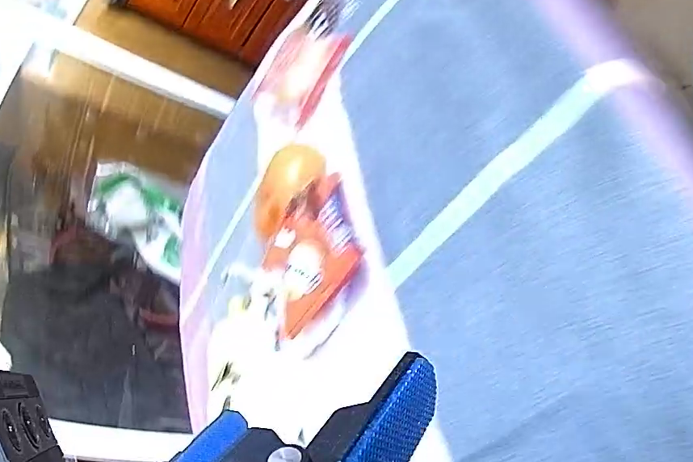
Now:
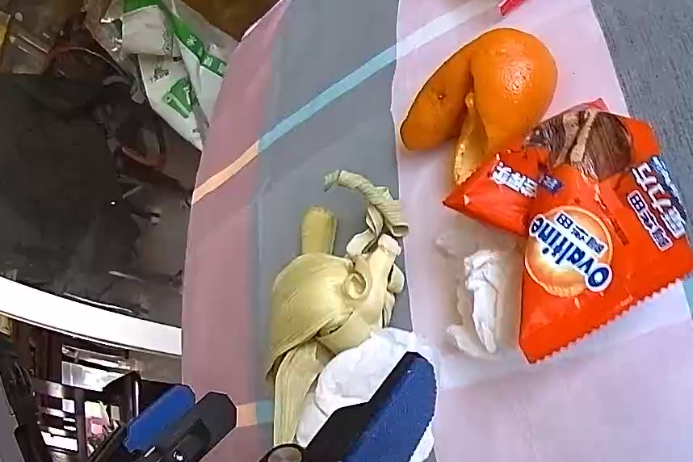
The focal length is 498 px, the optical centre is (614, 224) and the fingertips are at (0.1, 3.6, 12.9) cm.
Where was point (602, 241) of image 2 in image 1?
[316, 259]
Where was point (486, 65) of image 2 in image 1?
[275, 173]
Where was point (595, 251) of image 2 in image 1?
[313, 266]
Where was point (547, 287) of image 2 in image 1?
[295, 297]
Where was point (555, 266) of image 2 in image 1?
[297, 282]
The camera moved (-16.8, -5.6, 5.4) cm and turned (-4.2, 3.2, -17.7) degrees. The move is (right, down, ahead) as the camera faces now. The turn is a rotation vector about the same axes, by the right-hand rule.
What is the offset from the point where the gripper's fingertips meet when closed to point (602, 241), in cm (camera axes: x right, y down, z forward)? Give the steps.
Same point in image 1: (316, 259)
Lens distortion: too large to triangulate
Depth by eye ≈ 17.3 cm
Right of the camera = (x − centre x) × depth ÷ focal length = (602 − 614) × 17.3 ÷ 498 = -0.4 cm
Down from the camera = (y − centre y) × depth ÷ focal length = (241 − 224) × 17.3 ÷ 498 = 0.6 cm
From the fingertips = (right, down, depth) − fingertips = (-0.4, 0.6, 17.3) − (0.1, 3.6, 12.9) = (-0.5, -3.0, 4.4) cm
Would closing now pinch that exact spot? no
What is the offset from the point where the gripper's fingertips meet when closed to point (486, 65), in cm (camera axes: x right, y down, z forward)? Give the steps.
Same point in image 1: (275, 173)
Lens distortion: too large to triangulate
Depth by eye ≈ 21.2 cm
Right of the camera ≈ -5.8 cm
Down from the camera ≈ -7.2 cm
From the fingertips = (right, down, depth) − fingertips = (-5.8, -7.2, 21.2) − (0.1, 3.6, 12.9) = (-5.9, -10.8, 8.3) cm
Would closing now pinch that exact spot? no
